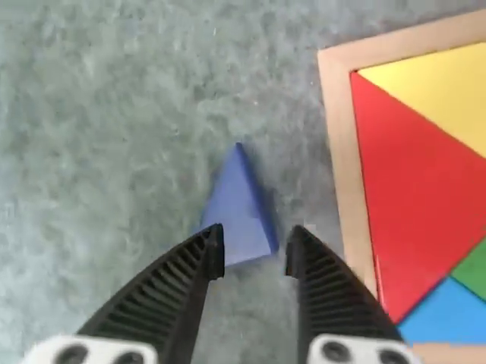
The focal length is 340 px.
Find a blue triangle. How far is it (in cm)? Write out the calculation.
Position in the image: (235, 205)
Edges: (202, 215), (262, 196)
Size in pixels = sqrt((262 - 202)**2 + (215 - 196)**2) = 63 px
True size ~ 2.9 cm
Distance = focal length * true size / size in pixels = 340 * 2.9 / 63 = 15.7 cm
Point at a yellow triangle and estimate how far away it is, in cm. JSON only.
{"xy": [441, 83], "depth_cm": 11.2}
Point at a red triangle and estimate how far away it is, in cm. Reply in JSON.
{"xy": [424, 178], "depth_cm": 11.7}
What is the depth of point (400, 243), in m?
0.123
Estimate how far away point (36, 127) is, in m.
0.180
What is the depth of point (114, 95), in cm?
16.3
